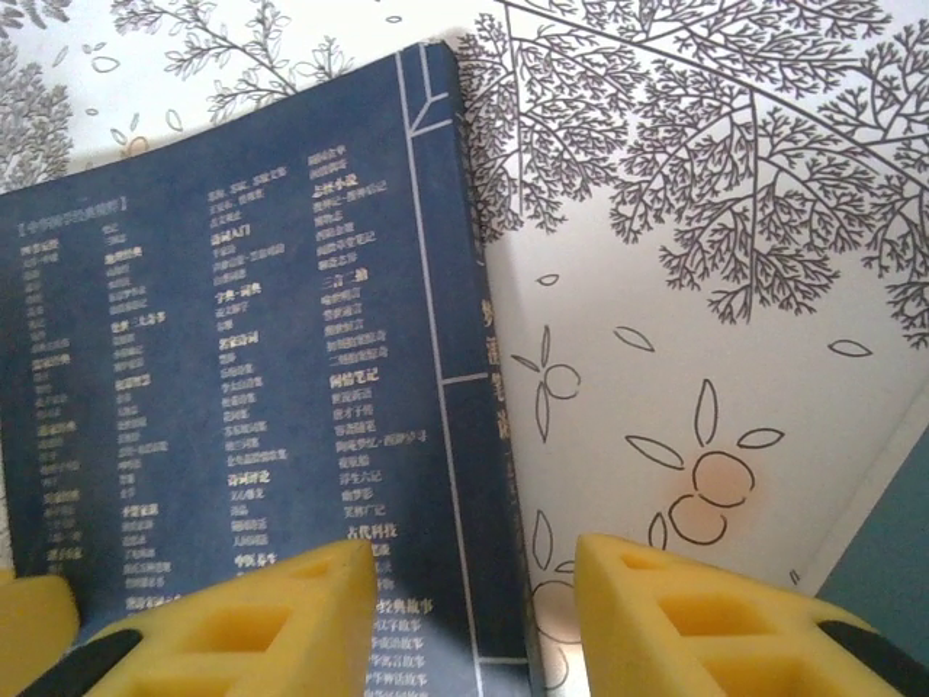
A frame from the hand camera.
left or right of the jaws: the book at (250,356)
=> left
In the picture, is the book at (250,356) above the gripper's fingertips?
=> yes
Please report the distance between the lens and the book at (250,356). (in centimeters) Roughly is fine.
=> 12 cm
